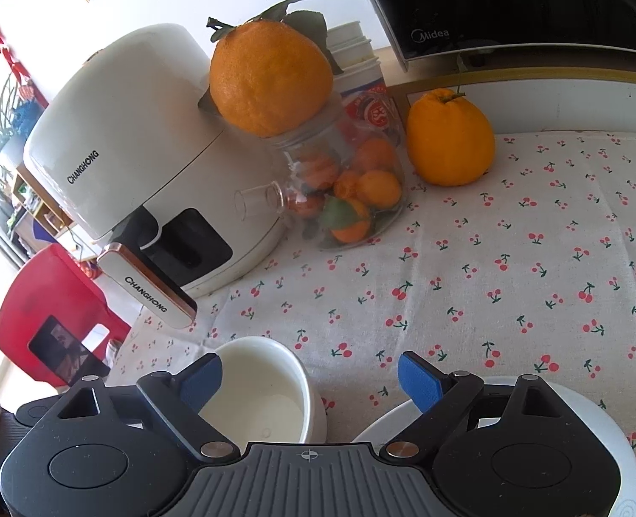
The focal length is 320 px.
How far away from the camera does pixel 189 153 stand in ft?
0.863

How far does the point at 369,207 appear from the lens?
291 millimetres

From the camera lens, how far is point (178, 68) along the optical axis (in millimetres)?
247

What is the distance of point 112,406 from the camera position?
0.062 m

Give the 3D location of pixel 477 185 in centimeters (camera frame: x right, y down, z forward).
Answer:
(16.2, -7.7, 28.9)

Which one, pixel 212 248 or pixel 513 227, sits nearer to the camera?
pixel 513 227

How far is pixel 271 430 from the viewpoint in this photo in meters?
0.201

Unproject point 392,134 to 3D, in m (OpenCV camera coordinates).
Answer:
(0.085, -0.144, 0.341)

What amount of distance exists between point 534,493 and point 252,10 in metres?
0.779

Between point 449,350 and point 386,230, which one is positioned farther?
point 386,230

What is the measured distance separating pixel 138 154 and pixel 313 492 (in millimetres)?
287

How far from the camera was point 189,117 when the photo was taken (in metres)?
0.256

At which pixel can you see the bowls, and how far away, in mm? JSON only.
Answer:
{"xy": [267, 394], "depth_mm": 212}

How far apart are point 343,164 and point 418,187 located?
3.69 inches

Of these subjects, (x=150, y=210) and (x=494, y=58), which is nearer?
(x=150, y=210)

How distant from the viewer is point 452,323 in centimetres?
21.0

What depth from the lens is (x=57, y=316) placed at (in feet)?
1.319

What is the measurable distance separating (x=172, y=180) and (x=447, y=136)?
0.250 meters
